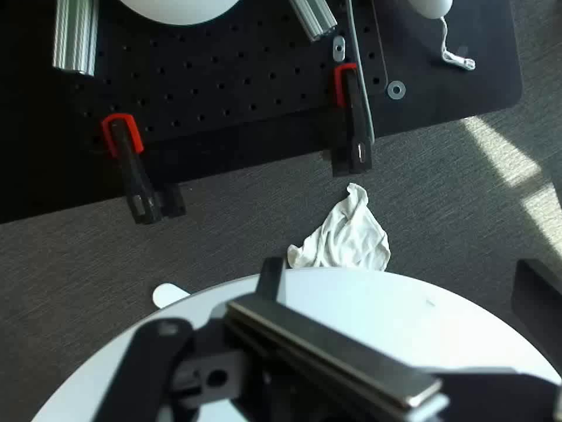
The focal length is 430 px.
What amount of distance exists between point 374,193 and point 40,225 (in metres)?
1.021

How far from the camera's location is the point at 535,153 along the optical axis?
4.450 feet

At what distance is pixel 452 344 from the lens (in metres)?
0.637

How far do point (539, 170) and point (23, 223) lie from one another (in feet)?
5.346

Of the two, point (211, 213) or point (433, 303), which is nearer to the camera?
point (433, 303)

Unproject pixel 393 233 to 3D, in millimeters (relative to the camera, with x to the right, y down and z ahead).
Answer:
(368, 74, 1380)

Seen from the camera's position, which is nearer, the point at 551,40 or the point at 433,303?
the point at 433,303

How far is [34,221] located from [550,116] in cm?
165.0

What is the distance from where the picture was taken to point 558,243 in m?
1.395

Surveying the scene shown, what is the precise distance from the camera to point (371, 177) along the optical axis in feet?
4.452

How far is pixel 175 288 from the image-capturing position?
137.9 cm

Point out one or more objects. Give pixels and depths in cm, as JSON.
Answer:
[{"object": "white table", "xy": [411, 317], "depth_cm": 63.1}]

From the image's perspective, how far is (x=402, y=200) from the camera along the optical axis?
1.368 m

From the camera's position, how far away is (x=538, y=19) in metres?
1.301

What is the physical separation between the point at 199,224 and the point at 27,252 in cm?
51.0

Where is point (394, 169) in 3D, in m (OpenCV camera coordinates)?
(0.367, -0.135, 1.354)

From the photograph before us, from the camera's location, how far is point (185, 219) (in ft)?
4.468
